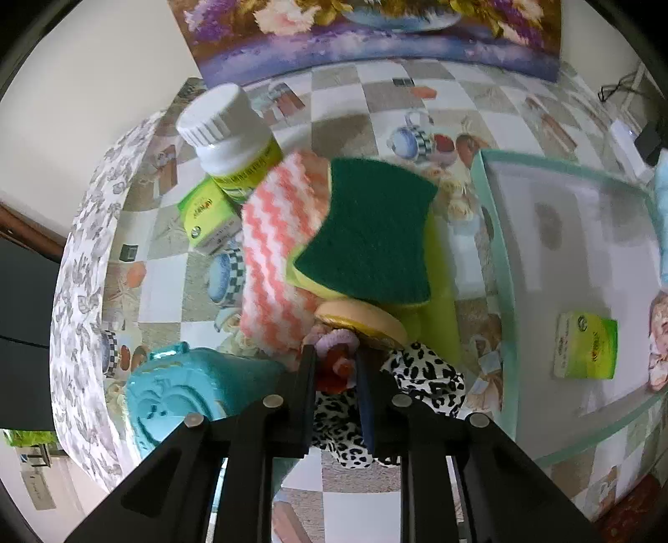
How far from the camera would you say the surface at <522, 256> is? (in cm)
Roughly 15.5 centimetres.

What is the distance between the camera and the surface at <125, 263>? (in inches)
8.7 inches.

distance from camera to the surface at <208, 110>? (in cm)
Maybe 11.9 centimetres.

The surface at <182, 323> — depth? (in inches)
Looks like 7.8 inches.

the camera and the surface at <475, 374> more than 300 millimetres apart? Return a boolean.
false

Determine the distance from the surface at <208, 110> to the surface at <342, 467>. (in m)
They're about 0.252 metres apart.

